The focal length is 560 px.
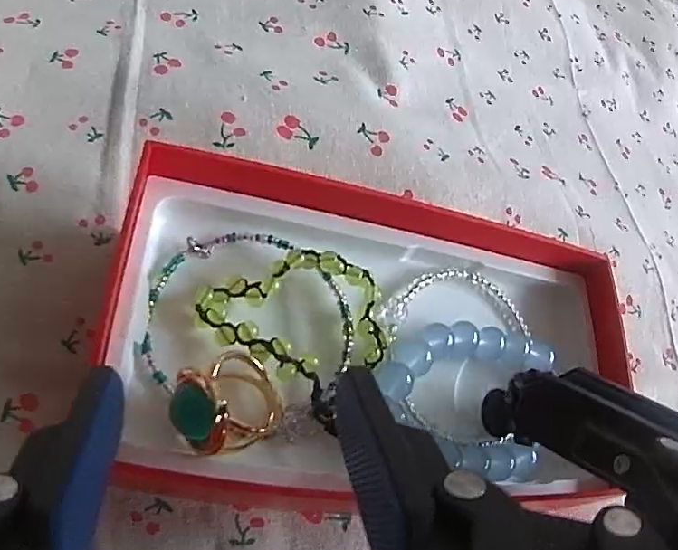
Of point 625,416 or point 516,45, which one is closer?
point 625,416

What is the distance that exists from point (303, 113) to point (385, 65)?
0.070 meters

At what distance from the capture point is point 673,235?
34.0 centimetres

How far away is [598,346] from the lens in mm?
203

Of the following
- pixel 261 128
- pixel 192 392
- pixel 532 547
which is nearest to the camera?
pixel 532 547

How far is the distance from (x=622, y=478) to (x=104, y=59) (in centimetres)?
24.7

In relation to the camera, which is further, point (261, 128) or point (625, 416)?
point (261, 128)

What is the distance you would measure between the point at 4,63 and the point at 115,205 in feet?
0.289

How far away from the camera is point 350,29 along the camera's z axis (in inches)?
11.04

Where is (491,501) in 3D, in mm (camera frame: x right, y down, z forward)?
(25, 35, 80)

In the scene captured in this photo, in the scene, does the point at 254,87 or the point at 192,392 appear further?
the point at 254,87

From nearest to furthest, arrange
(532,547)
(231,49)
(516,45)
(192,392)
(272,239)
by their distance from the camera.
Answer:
(532,547)
(192,392)
(272,239)
(231,49)
(516,45)

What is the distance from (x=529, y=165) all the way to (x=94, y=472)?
27.6 cm

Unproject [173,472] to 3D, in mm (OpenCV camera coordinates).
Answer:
(-37, 46, 120)

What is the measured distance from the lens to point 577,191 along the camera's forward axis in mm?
308

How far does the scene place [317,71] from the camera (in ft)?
0.854

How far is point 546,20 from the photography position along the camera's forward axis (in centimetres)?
36.6

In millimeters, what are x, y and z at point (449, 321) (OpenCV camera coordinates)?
(38, 16, 190)

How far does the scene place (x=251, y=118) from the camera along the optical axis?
22.7 cm

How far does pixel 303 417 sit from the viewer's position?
149mm

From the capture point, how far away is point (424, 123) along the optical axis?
0.272 meters

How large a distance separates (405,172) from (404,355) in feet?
0.344

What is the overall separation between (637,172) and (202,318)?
1.115 feet
